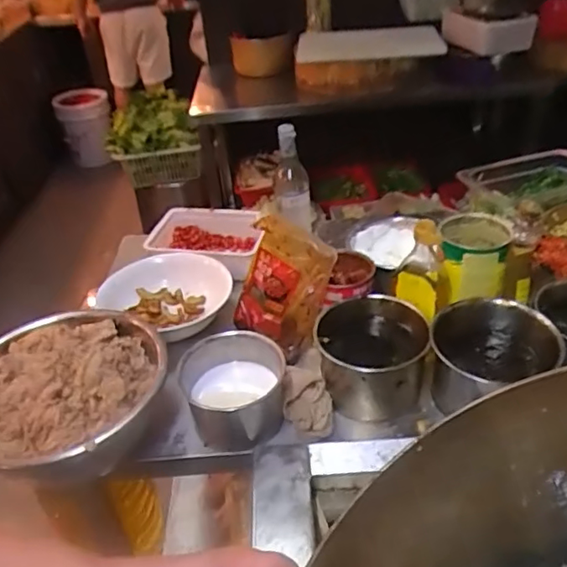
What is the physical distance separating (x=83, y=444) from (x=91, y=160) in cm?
212.4

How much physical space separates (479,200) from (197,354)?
0.640m

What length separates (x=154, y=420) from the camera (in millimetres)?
768

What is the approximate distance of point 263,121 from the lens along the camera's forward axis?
5.510ft

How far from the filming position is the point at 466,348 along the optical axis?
0.792 meters

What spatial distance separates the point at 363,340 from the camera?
82.9 cm

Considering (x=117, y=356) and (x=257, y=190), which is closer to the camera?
(x=117, y=356)

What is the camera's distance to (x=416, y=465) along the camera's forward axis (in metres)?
0.361

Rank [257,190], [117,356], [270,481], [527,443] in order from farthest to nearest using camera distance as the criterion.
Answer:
[257,190]
[117,356]
[270,481]
[527,443]

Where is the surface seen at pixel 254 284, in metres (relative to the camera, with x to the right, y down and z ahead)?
(-0.044, 0.002, 0.874)

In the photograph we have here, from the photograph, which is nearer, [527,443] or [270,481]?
[527,443]

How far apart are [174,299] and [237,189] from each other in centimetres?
129.5

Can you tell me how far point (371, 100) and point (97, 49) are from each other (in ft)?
3.982

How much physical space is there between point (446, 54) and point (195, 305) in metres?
1.164

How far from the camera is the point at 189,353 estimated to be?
2.520 ft

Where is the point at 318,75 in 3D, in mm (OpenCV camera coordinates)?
(101, -602, 1650)

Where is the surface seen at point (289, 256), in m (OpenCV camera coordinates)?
(0.009, -0.040, 0.827)

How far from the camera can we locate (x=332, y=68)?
1579 mm

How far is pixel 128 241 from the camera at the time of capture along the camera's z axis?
110.4 cm

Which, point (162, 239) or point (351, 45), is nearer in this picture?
point (162, 239)

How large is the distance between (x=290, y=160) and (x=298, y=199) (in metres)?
0.079

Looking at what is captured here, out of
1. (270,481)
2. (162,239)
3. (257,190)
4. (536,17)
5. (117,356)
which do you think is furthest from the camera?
(257,190)

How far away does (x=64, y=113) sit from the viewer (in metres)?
2.515
